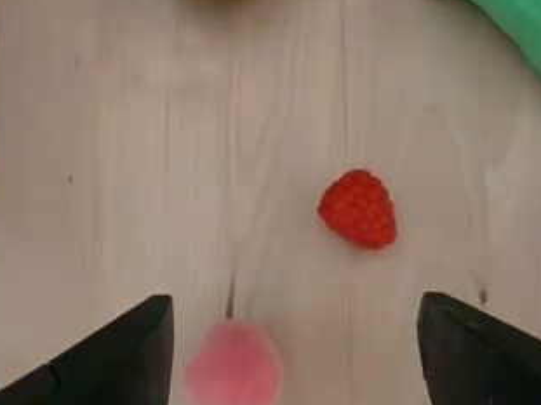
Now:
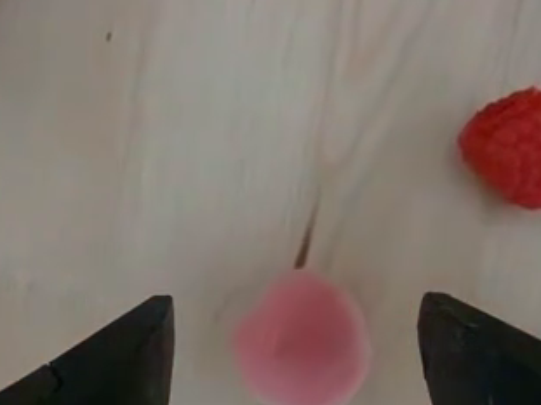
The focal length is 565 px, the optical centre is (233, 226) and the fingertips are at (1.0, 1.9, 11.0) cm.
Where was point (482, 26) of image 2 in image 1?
[322, 131]
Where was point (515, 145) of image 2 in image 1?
[346, 209]
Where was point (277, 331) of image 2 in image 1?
[216, 366]
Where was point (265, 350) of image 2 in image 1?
[208, 382]
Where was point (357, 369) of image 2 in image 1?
[275, 386]
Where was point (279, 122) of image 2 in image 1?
[198, 218]
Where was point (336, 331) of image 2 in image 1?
[258, 359]
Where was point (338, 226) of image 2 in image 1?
[251, 285]
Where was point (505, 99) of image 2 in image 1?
[339, 180]
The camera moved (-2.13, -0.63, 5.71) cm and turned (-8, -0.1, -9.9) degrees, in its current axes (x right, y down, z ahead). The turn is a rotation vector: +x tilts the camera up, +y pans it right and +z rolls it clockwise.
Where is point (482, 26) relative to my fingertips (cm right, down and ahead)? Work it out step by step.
Match in image 1: (322, 131)
Lens distortion: small
With the camera's turn undone = (322, 131) rotated by (8, 0.1, 9.9) degrees = (348, 65)
Shift in x = 348 - 482 = -134 px
Pixels from centre = 348 - 233 = 115 px
Depth = (focal length * move right - pixels from centre * move ahead) / shift = (565 * (-2.13) - 115 * 5.71) / (-134) = (-1203.45 - 656.65) / (-134) = -1860.1 / (-134) = 13.9 cm
Right of the camera = (x - centre x) * depth / focal length = (482 - 233) * 13.9 / 565 = 6.1 cm
Down from the camera = (y - centre y) * depth / focal length = (26 - 226) * 13.9 / 565 = -4.9 cm
Offset = (right, down, depth) - fingertips = (6.1, -4.9, 13.9) - (1.0, 1.9, 11.0) = (5.1, -6.8, 2.9) cm
Would closing now pinch that exact spot? no
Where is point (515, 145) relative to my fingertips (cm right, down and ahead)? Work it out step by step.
Match in image 1: (346, 209)
Lens distortion: small
With the camera's turn undone = (346, 209) rotated by (8, 0.1, 9.9) degrees = (356, 150)
Shift in x = 356 - 515 = -159 px
Pixels from centre = 356 - 233 = 123 px
Depth = (focal length * move right - pixels from centre * move ahead) / shift = (565 * (-2.13) - 123 * 5.71) / (-159) = (-1203.45 - 702.33) / (-159) = -1905.78 / (-159) = 12.0 cm
Right of the camera = (x - centre x) * depth / focal length = (515 - 233) * 12.0 / 565 = 6.0 cm
Down from the camera = (y - centre y) * depth / focal length = (145 - 226) * 12.0 / 565 = -1.7 cm
Offset = (right, down, depth) - fingertips = (6.0, -1.7, 12.0) - (1.0, 1.9, 11.0) = (5.0, -3.6, 1.0) cm
Would closing now pinch that exact spot? no
